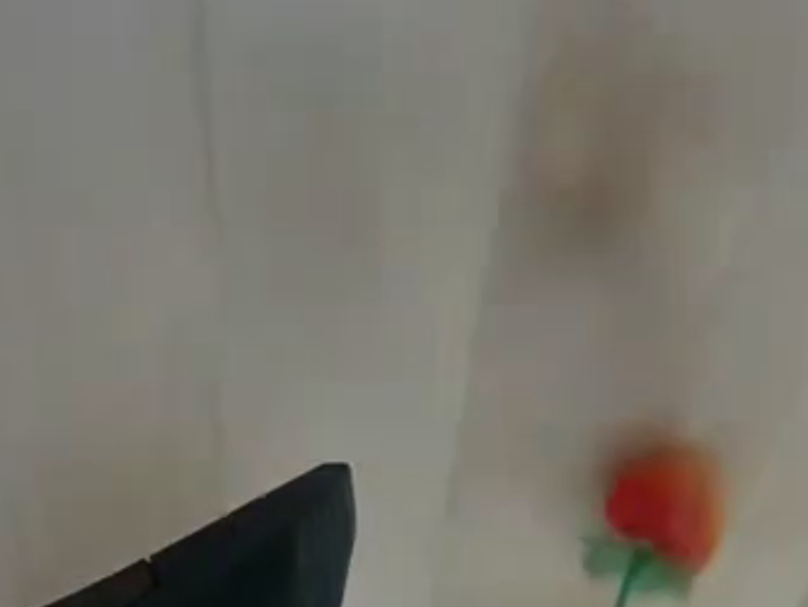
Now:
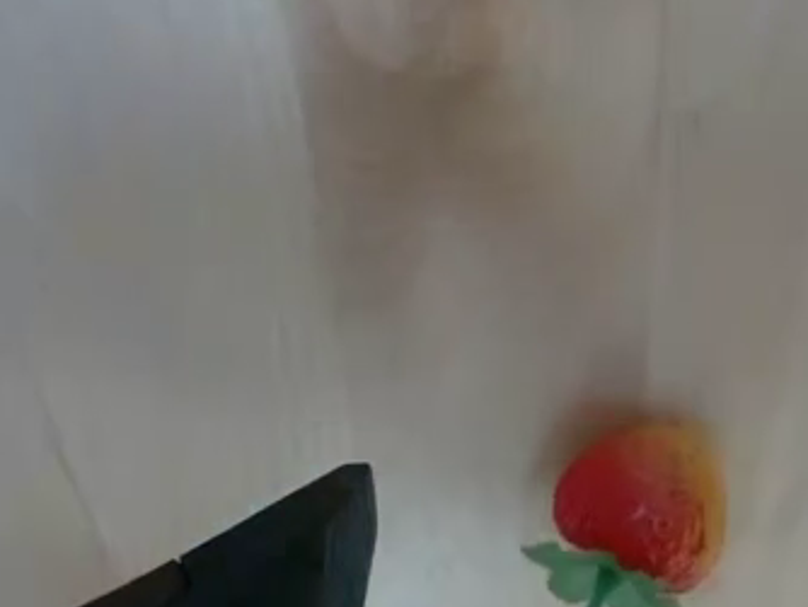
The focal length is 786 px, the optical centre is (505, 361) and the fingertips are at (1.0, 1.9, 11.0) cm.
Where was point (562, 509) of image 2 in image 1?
[611, 508]
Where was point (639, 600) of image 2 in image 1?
[661, 582]
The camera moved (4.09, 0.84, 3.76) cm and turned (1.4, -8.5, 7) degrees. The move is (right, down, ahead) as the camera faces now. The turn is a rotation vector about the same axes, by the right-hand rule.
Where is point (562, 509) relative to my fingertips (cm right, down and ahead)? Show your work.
Match in image 1: (611, 508)
Lens distortion: small
Without the rotation = (611, 508) rotated by (-1.4, 8.5, -7) degrees = (753, 511)
Parallax in x = 753 − 562 = 191 px
Pixels from centre = 753 − 505 = 248 px
Depth = (focal length × move right − pixels from centre × move ahead) ÷ parallax = (786 × 4.09 − 248 × 3.76) ÷ 191 = (3214.74 − 932.48) ÷ 191 = 2282.26 ÷ 191 = 11.9 cm
Right of the camera = (x − centre x) × depth ÷ focal length = (562 − 505) × 11.9 ÷ 786 = 0.9 cm
Down from the camera = (y − centre y) × depth ÷ focal length = (509 − 361) × 11.9 ÷ 786 = 2.2 cm
Offset = (right, down, depth) − fingertips = (0.9, 2.2, 11.9) − (1.0, 1.9, 11.0) = (-0.1, 0.3, 0.9) cm
Between the fingers? maybe
